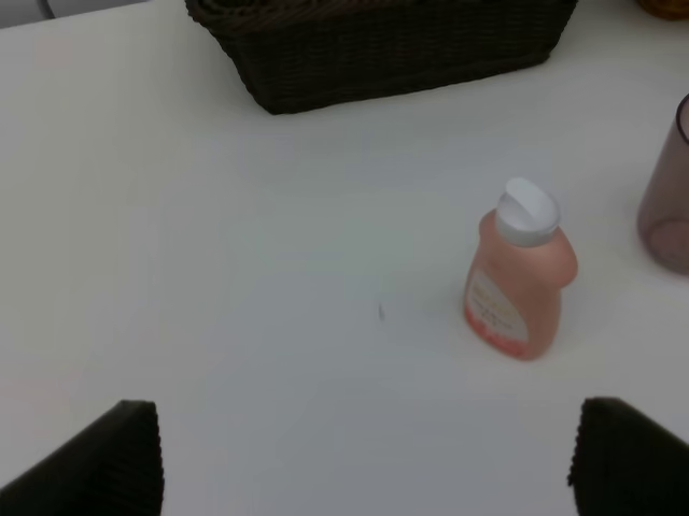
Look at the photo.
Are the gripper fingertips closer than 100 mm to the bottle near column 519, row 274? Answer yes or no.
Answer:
No
